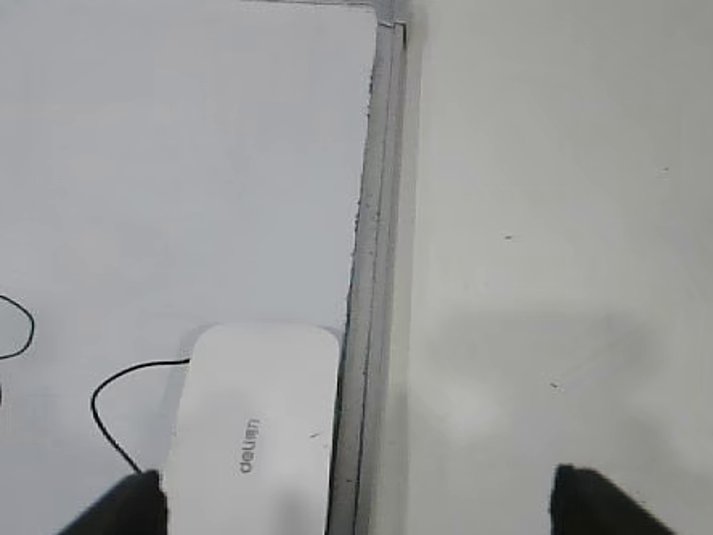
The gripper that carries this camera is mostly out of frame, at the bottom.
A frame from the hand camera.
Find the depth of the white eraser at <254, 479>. 289 mm
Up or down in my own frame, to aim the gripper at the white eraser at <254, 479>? Down
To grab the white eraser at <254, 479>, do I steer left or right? Left
